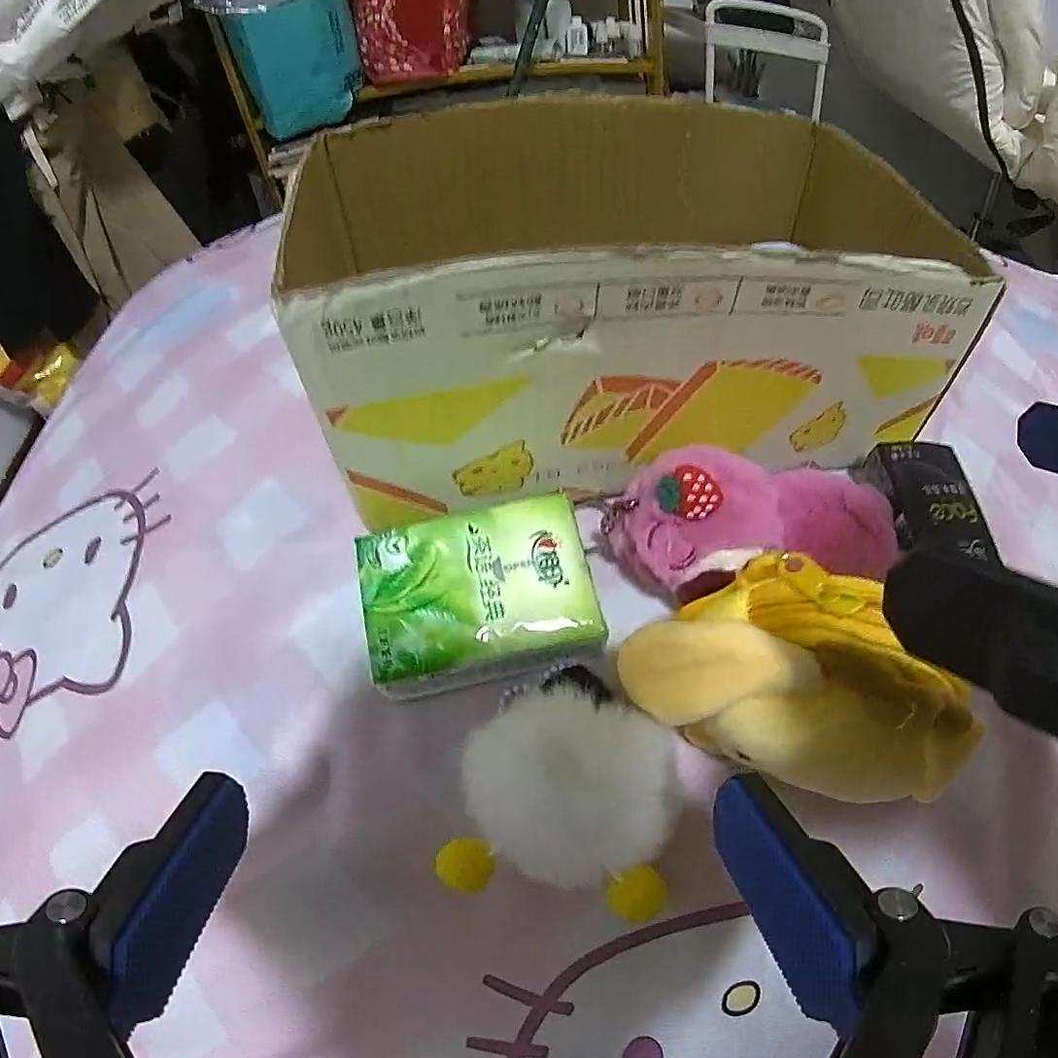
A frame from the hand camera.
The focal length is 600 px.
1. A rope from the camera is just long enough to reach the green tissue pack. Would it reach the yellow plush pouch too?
yes
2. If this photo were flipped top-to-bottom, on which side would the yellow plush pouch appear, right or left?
right
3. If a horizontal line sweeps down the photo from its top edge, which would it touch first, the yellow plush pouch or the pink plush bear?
the pink plush bear
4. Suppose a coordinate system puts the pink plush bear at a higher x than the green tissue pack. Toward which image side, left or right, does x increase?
right
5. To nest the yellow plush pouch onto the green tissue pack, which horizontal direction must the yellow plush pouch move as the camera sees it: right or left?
left
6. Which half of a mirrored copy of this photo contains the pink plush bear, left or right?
left
